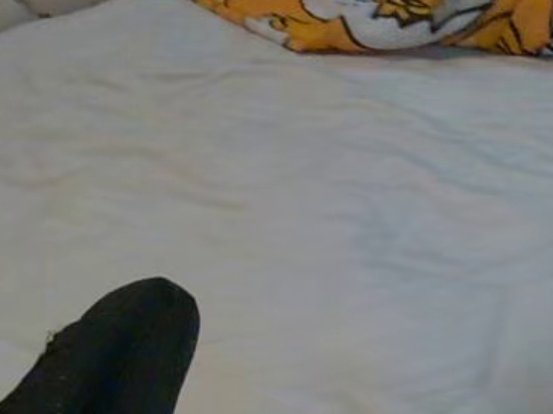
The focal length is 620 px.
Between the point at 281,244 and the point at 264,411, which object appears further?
the point at 281,244

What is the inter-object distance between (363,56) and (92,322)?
72.3 centimetres

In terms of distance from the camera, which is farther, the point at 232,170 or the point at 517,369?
the point at 232,170

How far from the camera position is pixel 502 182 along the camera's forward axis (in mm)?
496

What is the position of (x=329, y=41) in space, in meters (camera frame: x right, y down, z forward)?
(0.068, -0.203, 0.785)

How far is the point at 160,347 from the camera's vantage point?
0.286ft

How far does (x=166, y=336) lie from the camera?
0.090m

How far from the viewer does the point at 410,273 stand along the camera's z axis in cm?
43.5

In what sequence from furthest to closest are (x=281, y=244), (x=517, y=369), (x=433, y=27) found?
1. (x=433, y=27)
2. (x=281, y=244)
3. (x=517, y=369)

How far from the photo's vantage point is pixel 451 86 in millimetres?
658

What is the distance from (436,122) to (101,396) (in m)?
0.569

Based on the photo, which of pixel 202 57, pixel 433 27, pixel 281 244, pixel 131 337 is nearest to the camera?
pixel 131 337

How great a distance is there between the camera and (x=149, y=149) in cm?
68.1

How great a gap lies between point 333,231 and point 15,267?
0.895 feet

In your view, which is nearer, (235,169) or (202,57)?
(235,169)

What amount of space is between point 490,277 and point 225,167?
11.48 inches

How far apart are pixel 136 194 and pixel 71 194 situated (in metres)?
0.072

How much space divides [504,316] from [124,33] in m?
0.841

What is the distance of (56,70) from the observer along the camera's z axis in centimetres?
95.9

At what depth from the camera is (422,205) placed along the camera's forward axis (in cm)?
49.7

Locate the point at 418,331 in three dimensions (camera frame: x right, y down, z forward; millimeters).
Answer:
(93, 82, 391)

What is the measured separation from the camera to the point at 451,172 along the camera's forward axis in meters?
0.524

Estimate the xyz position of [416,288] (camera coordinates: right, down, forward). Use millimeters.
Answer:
(98, 57, 422)
